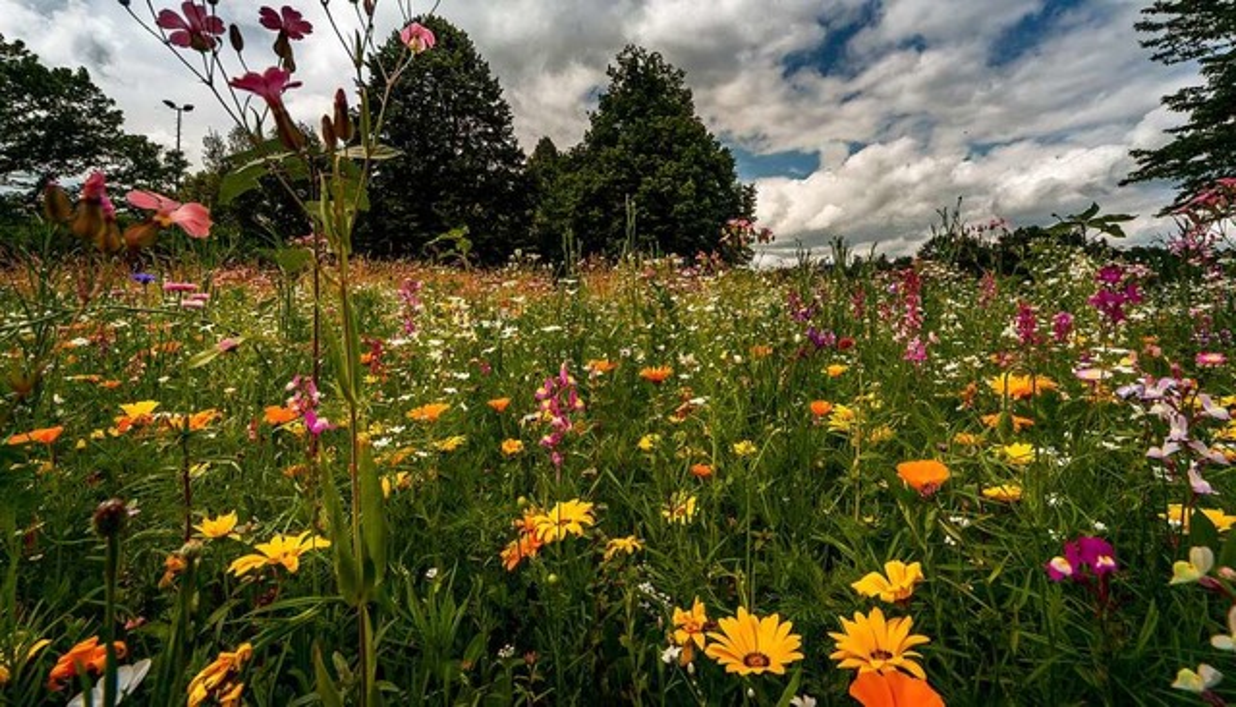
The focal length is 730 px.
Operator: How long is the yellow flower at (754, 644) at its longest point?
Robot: 59 mm
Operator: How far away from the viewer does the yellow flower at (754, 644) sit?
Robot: 478 mm
